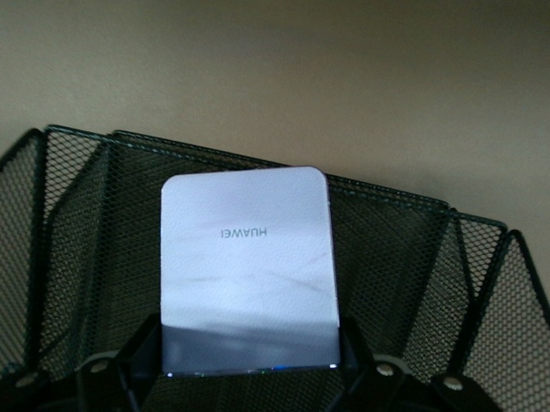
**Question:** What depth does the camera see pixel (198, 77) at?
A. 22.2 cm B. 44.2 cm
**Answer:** A

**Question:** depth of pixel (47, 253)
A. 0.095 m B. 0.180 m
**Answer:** B

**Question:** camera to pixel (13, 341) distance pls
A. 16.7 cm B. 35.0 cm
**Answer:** A

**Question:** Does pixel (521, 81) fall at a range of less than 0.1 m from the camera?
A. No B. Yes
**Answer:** A

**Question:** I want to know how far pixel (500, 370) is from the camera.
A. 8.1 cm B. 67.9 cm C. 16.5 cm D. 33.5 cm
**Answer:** C

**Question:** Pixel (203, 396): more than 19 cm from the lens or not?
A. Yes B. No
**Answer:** A

